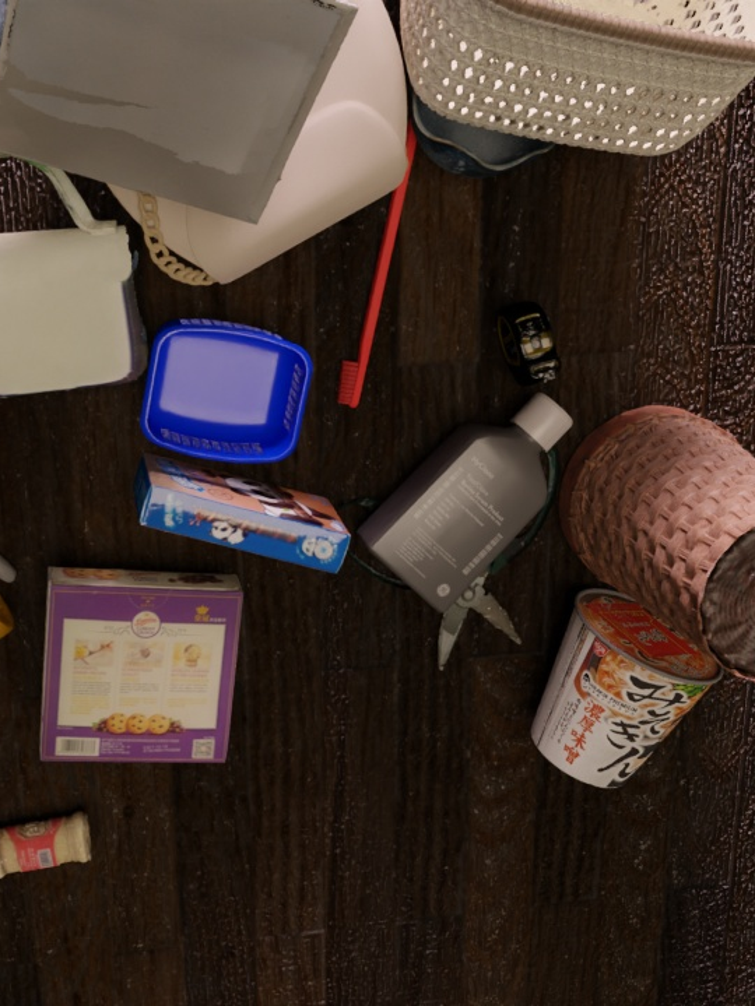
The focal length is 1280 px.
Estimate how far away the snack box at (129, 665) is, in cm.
96.9
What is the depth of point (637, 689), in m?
0.964
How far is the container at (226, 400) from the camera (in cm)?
92.7
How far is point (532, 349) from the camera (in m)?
0.928
